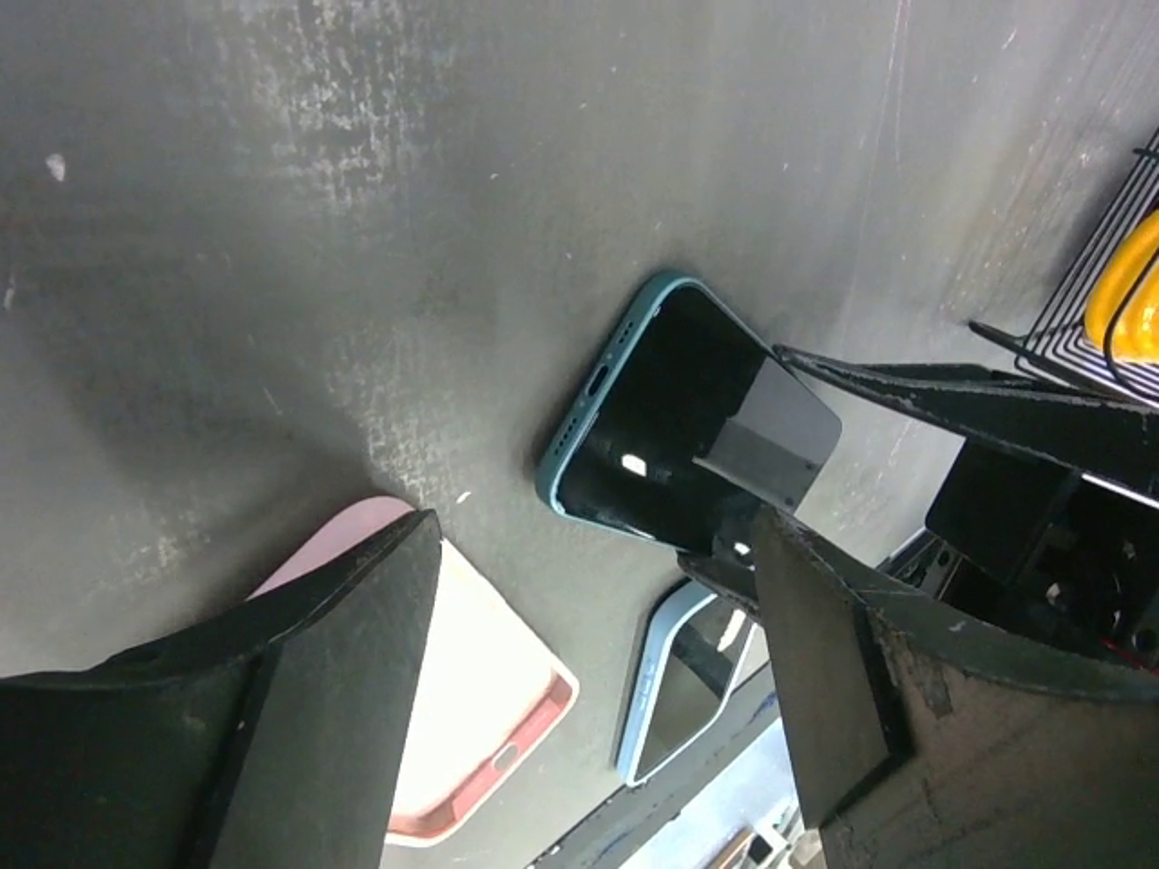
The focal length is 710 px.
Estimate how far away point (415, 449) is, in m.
0.157
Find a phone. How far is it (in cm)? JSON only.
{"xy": [678, 366], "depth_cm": 19.8}
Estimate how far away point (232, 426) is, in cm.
12.4
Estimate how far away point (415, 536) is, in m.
0.132
